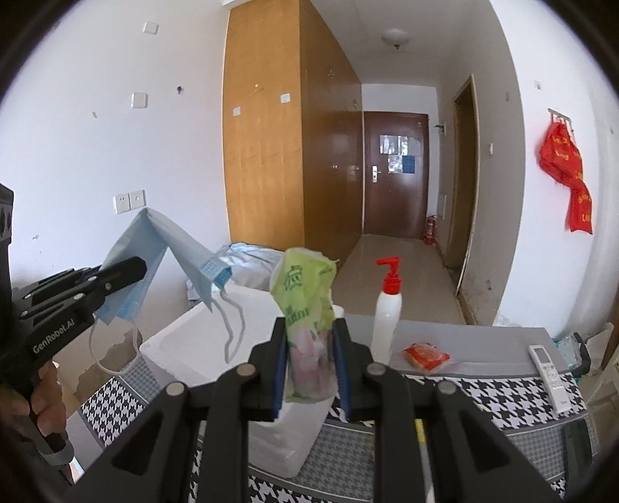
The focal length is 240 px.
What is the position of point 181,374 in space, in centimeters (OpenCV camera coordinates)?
(-11.4, 9.9, 17.1)

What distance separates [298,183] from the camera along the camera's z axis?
1.35m

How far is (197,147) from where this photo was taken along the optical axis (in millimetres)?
1208

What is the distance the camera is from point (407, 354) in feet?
1.25

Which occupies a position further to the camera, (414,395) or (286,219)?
(286,219)

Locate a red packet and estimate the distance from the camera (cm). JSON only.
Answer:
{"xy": [426, 356], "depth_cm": 35.7}

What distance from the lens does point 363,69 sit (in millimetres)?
2336

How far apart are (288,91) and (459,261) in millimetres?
2465

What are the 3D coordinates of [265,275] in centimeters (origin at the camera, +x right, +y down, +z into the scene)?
(-24.2, 6.4, 127.5)

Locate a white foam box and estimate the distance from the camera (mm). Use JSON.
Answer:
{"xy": [186, 344], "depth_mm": 245}

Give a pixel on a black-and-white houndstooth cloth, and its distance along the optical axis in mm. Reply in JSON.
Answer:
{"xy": [484, 391], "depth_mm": 277}

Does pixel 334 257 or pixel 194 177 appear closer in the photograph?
pixel 194 177

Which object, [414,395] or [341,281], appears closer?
[414,395]

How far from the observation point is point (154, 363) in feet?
0.59

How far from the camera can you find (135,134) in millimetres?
789

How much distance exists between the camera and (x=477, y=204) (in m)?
1.54

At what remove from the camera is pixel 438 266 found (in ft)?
8.41

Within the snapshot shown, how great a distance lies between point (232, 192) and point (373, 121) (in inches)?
109.84

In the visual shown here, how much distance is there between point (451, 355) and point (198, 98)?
1700 millimetres

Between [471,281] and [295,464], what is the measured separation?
6.359ft

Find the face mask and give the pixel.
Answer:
[163, 248]

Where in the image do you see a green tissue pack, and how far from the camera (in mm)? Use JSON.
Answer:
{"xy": [306, 294], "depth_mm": 105}

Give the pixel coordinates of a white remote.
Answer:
[549,375]
